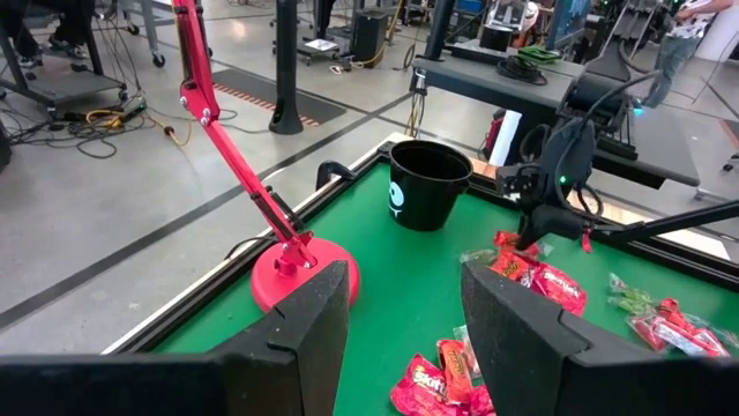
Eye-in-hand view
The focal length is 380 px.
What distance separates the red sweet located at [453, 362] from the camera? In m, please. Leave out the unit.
0.435
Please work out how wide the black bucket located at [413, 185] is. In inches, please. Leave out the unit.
5.0
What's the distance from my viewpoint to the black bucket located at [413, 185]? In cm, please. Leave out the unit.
60.5
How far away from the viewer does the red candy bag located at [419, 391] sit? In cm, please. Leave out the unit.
41.1
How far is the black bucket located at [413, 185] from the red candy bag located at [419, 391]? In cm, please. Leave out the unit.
30.9
